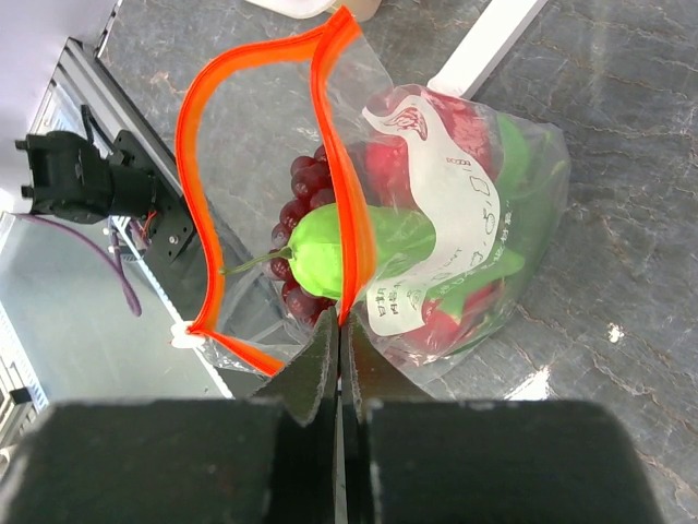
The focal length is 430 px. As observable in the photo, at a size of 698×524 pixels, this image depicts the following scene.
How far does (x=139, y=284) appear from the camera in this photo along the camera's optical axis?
0.576 metres

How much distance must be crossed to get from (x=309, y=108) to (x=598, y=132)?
0.260 metres

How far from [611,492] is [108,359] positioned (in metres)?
0.703

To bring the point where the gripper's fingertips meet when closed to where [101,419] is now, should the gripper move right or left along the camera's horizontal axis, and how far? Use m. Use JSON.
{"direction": "left", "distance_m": 0.017}

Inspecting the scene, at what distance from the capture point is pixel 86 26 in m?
0.649

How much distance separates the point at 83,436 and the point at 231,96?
0.508 meters

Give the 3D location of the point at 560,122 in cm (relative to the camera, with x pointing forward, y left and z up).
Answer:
(32.0, -16.1, 10.6)

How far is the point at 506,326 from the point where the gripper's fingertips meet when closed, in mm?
236

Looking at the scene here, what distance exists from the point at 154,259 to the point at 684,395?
559 millimetres

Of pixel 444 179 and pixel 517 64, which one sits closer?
pixel 444 179

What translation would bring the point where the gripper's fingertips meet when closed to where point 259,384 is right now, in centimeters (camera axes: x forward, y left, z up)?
(32.3, 9.5, -11.4)

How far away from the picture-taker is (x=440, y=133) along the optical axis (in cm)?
19.7

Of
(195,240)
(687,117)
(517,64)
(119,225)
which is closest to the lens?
(687,117)

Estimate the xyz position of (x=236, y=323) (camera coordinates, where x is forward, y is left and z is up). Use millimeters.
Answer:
(479, 124, -68)

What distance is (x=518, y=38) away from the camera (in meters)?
0.332

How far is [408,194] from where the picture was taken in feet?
0.600

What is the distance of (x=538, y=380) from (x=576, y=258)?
9.9cm

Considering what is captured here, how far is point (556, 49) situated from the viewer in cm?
31.9

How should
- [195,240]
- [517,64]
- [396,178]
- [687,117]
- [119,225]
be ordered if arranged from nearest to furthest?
[396,178] → [687,117] → [517,64] → [195,240] → [119,225]

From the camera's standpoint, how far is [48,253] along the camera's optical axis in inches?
27.40

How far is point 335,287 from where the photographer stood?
0.605ft

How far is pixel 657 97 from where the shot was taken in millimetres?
290

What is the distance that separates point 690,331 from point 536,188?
152mm

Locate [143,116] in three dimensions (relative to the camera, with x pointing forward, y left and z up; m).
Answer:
(0.565, 0.271, 0.196)

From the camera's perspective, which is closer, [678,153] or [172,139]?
[678,153]

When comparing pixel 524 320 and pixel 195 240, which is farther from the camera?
pixel 195 240

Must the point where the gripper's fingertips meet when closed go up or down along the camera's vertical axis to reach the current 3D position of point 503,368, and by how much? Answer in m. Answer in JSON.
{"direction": "down", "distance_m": 0.065}
